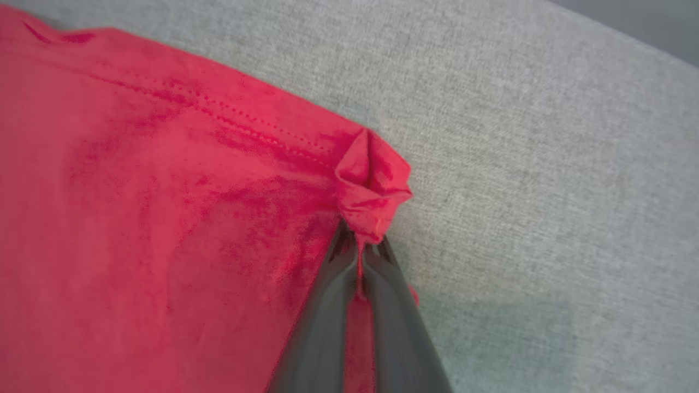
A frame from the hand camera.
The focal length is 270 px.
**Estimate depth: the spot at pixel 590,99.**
About 0.084 m

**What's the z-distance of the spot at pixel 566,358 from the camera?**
About 0.090 m

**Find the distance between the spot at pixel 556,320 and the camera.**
About 0.087 m

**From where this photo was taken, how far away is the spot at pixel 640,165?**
About 0.084 m

